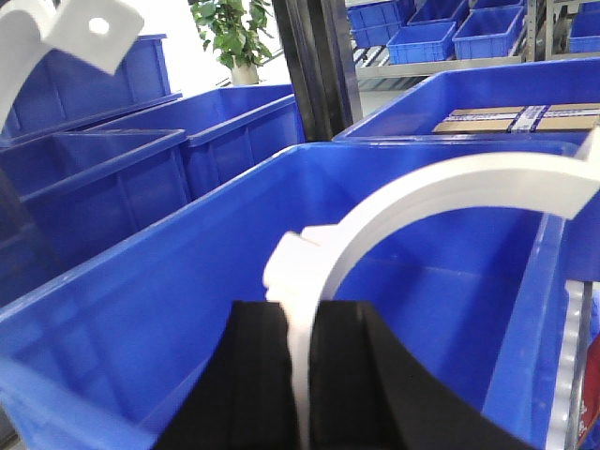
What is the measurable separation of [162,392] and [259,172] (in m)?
0.248

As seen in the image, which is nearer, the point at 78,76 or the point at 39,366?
the point at 39,366

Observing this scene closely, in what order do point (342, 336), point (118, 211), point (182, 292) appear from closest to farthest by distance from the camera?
point (342, 336) → point (182, 292) → point (118, 211)

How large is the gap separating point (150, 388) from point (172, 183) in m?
0.364

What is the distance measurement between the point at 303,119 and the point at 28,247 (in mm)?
606

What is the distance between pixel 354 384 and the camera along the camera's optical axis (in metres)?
0.085

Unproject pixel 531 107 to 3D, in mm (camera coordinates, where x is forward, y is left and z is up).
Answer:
(826, -404, 185)

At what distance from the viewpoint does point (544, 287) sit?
247mm

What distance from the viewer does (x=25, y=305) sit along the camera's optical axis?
12.91 inches

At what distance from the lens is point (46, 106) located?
3.323 ft

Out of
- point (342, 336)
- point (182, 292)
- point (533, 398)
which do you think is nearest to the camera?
point (342, 336)

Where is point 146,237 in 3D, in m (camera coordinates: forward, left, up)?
(0.404, 0.134, -0.022)

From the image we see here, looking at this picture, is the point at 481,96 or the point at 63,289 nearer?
the point at 63,289

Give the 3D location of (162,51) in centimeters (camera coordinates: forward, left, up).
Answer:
(124.4, 36.9, 42.9)

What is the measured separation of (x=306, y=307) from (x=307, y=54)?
805mm

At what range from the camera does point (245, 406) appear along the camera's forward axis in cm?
7.7

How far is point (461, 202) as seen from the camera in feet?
0.455

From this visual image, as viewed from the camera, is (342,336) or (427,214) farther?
(427,214)

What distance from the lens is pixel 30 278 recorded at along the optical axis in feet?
1.319

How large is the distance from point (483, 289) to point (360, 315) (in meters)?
0.448

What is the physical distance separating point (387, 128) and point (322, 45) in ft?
0.749

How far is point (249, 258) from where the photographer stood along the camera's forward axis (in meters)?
0.525

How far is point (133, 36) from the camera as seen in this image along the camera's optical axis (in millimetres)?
174
